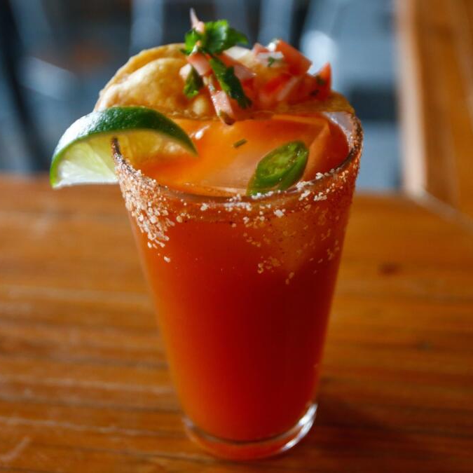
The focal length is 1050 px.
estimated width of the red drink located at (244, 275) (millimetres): 73
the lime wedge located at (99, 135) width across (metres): 0.027
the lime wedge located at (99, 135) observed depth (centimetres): 37.6
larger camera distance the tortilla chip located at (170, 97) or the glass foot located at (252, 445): glass foot
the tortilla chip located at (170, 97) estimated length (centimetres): 9.2
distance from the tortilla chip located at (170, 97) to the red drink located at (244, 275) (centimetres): 7.3
